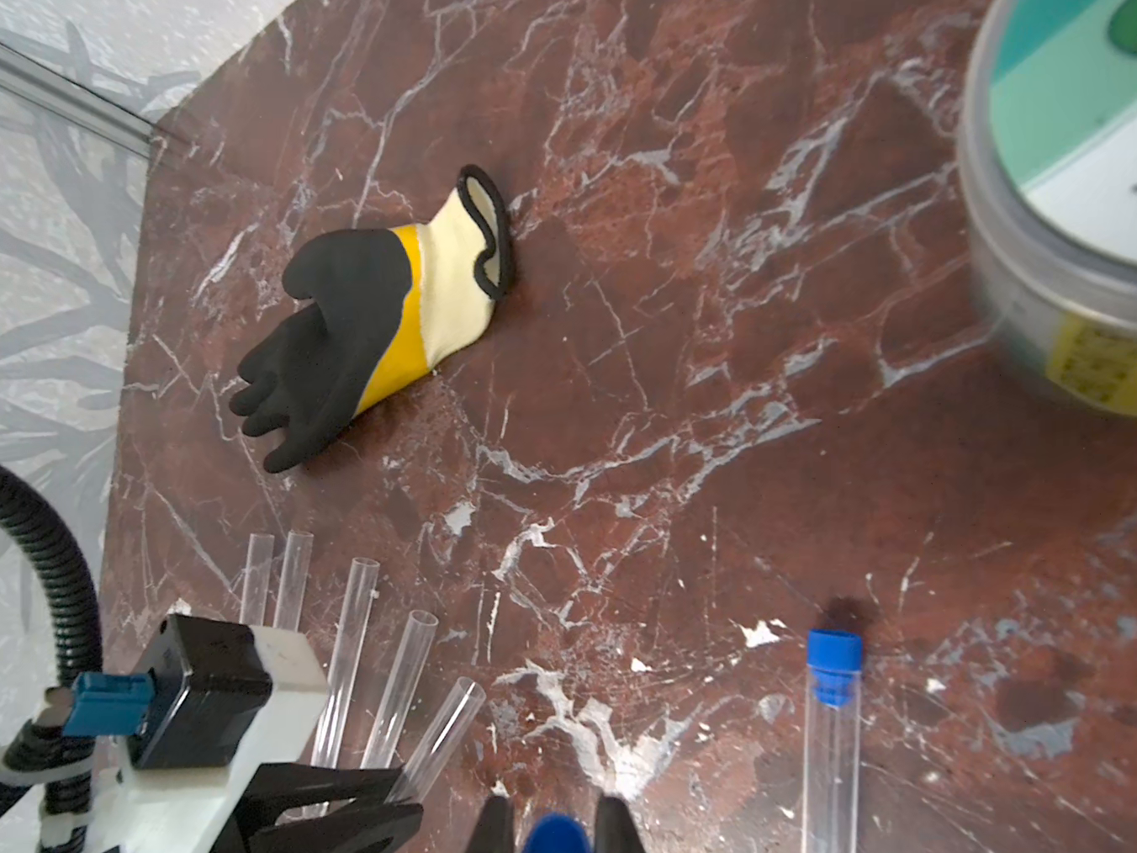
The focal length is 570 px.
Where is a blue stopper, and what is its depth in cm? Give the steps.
Pixel: (834, 652)
Edges: (831, 705), (836, 631)
Size in pixels = sqrt((836 - 831)**2 + (705 - 631)**2) = 74 px
Real size ~ 2.3 cm
Depth = focal length * real size / size in pixels = 570 * 2.3 / 74 = 17.7 cm
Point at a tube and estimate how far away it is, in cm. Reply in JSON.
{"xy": [296, 550], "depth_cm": 37.5}
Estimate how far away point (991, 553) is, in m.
0.164
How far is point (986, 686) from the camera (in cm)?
16.2
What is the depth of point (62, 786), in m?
0.157
